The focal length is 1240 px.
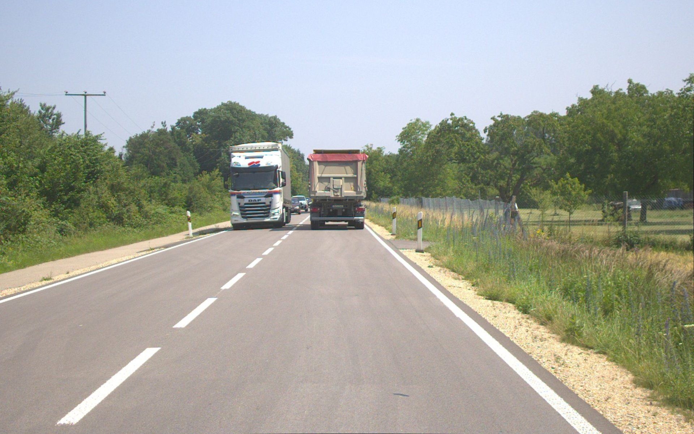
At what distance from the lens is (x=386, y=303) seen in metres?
17.6

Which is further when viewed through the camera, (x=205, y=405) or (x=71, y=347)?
(x=71, y=347)

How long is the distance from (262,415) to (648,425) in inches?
106

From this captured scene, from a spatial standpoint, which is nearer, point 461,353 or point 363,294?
point 461,353

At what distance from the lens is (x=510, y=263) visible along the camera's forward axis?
2388cm

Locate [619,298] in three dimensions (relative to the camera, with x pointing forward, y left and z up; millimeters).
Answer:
(15740, -3497, -1083)

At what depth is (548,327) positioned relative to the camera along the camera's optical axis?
50.8ft

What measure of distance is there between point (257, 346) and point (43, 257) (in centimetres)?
2452

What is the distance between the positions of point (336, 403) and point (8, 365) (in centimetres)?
383

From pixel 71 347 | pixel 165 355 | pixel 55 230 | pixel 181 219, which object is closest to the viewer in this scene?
pixel 165 355

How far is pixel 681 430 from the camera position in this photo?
865cm

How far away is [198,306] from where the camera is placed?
17021mm

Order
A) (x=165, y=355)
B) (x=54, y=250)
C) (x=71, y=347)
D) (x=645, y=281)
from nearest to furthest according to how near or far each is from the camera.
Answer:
(x=165, y=355) → (x=71, y=347) → (x=645, y=281) → (x=54, y=250)

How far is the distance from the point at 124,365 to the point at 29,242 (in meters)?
27.5

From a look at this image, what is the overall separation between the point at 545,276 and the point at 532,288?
8.88 ft

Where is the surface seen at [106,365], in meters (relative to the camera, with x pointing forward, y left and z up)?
(11.23, 2.16, -1.38)

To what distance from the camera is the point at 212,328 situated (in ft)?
46.7

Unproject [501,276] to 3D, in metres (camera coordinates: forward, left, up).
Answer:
(21.63, -2.74, -1.10)

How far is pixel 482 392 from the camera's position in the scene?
31.8 feet

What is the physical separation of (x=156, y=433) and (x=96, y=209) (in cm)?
4303

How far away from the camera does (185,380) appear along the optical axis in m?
10.3

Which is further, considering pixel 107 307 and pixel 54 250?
pixel 54 250

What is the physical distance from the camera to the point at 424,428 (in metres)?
8.21
